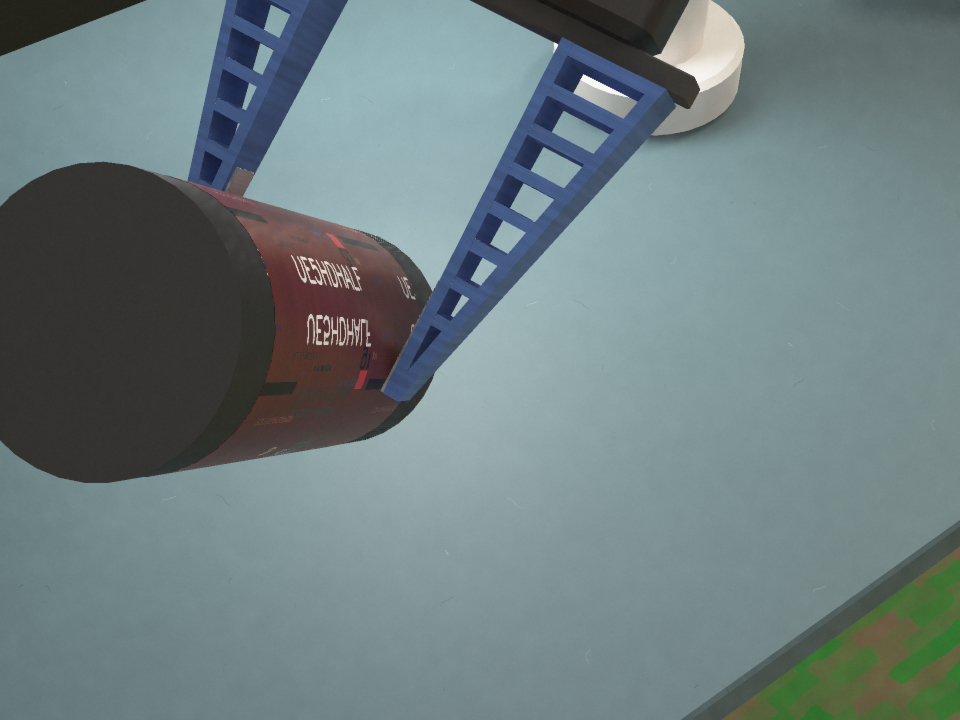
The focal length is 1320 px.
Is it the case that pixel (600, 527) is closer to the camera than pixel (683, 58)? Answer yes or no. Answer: yes
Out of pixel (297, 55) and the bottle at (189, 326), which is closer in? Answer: the bottle at (189, 326)
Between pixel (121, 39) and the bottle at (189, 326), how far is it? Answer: 27.3 inches
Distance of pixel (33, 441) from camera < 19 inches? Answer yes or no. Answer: yes
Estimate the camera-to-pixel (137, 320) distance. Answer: 9.7 inches
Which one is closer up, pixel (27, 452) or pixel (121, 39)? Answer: pixel (27, 452)
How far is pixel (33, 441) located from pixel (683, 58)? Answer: 24.0 inches
